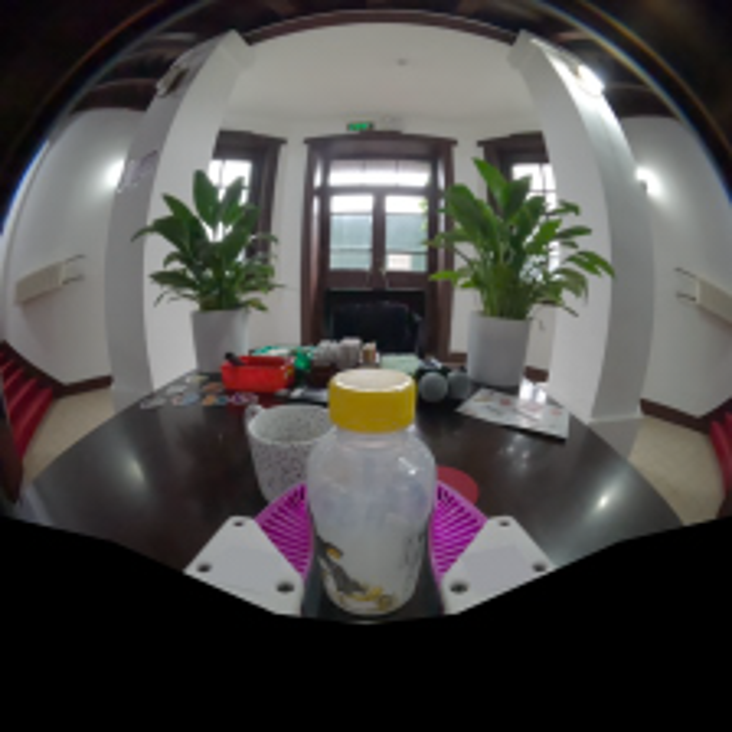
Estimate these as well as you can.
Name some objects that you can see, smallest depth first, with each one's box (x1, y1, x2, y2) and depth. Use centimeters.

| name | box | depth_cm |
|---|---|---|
| red round coaster | [438, 464, 480, 503] | 30.3 |
| white speckled mug | [245, 405, 333, 503] | 31.4 |
| red plastic basket | [219, 356, 294, 392] | 53.9 |
| potted green plant | [131, 170, 281, 373] | 55.8 |
| potted green plant | [425, 160, 614, 389] | 61.6 |
| black chair | [330, 301, 425, 356] | 106.7 |

